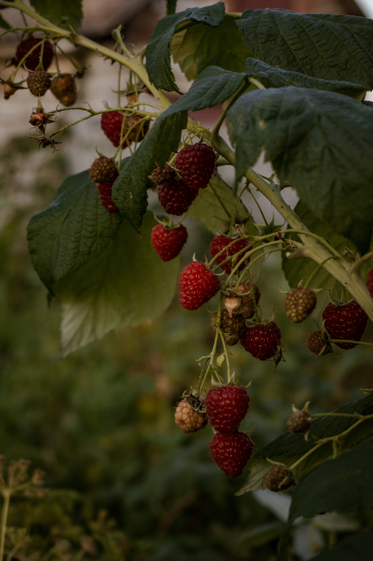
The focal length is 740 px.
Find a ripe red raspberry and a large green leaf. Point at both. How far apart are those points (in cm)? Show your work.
Ripe red raspberry: pixel (196, 285), depth ≈ 31.3 cm
Large green leaf: pixel (168, 139), depth ≈ 29.5 cm
Gap across the image ≈ 6.0 cm
Depth gap = 31.3 - 29.5 = 1.8 cm
Straight-line distance = sqrt(gap across the image^2 + depth gap^2) = sqrt(6.0^2 + 1.8^2) = 6.3 cm
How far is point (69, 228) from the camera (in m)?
0.37
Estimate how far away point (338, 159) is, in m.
0.24
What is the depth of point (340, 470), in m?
0.27
